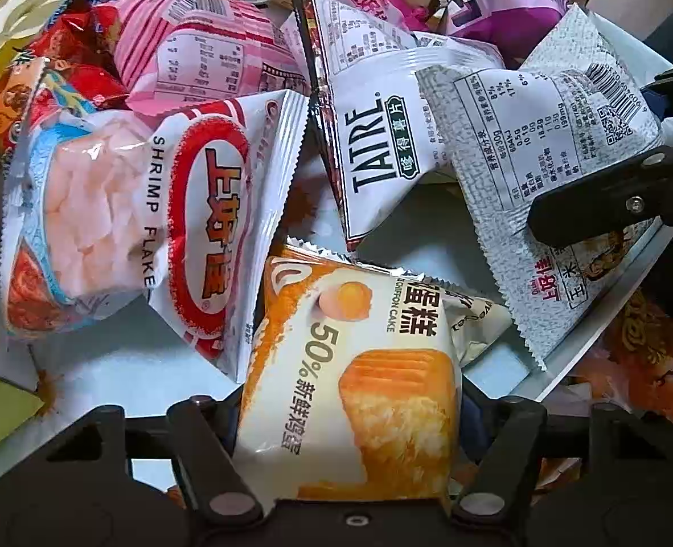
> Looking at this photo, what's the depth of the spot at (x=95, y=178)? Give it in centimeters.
approximately 10 cm
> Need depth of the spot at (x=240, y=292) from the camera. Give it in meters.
approximately 0.13 m
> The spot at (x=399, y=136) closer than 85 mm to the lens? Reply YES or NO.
NO
